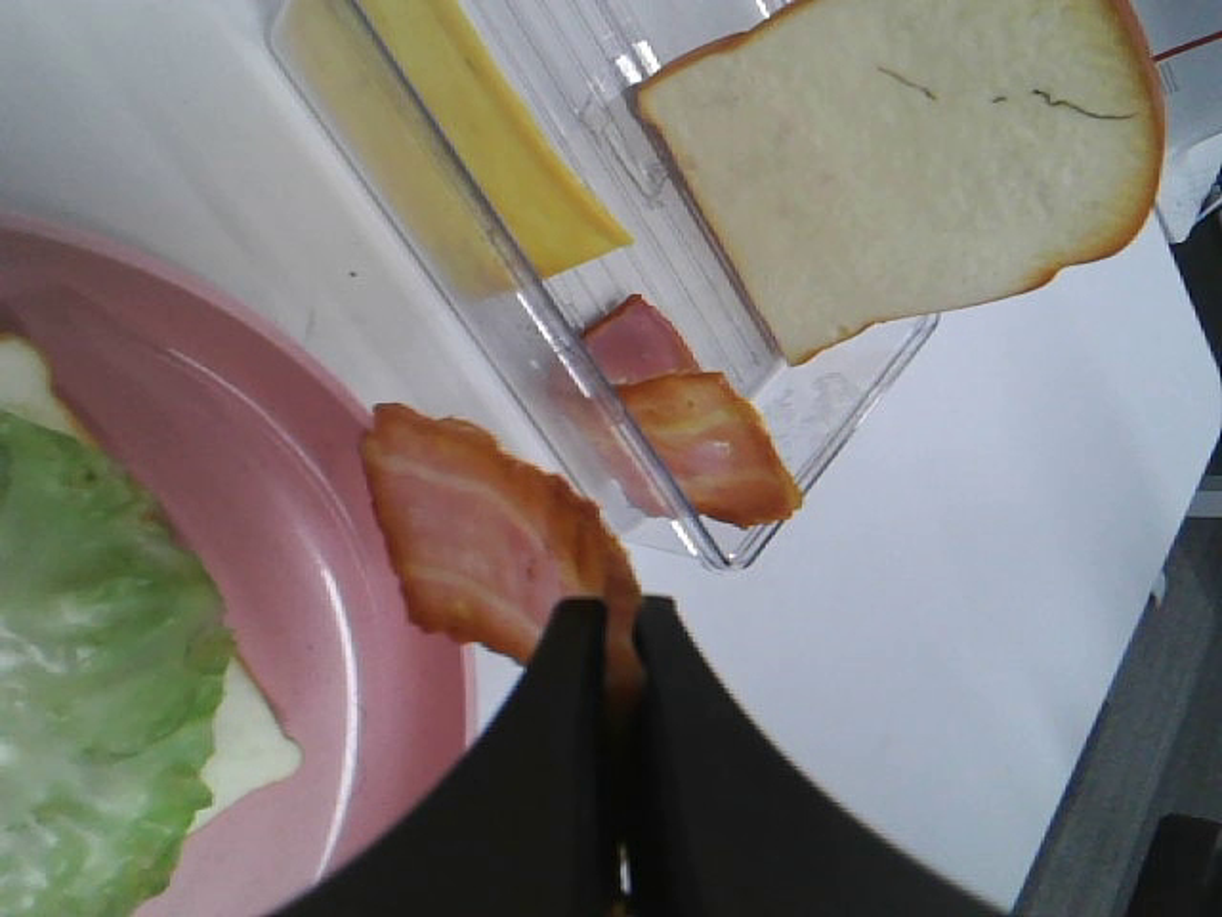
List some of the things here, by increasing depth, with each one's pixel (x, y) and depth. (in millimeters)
1. green lettuce leaf: [117, 648], 180 mm
2. white bread slice: [252, 751], 201 mm
3. yellow cheese slice: [556, 220], 206 mm
4. pink plate: [247, 444], 218 mm
5. white bread slice: [856, 165], 278 mm
6. clear plastic tray: [575, 63], 296 mm

